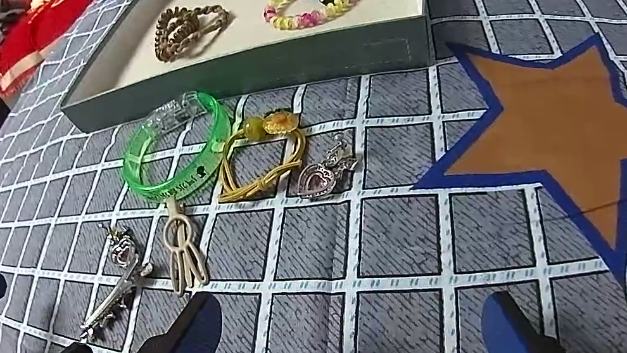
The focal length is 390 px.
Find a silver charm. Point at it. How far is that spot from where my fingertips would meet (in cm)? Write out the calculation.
Where the fingertips would meet: at (353, 303), depth ≈ 12.9 cm
Silver charm: at (316, 182), depth ≈ 18.6 cm
Ahead = object depth - fingertip depth = 18.6 - 12.9 = 5.7 cm
Right of the fingertips ≈ -1.7 cm
Down from the fingertips ≈ -4.3 cm
Straight-line distance = √(ahead² + right² + down²) = √(5.7² + (-1.7)² + (-4.3)²) = 7.3 cm
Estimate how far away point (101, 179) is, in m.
0.24
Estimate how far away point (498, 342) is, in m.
0.10
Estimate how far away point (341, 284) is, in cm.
16.0
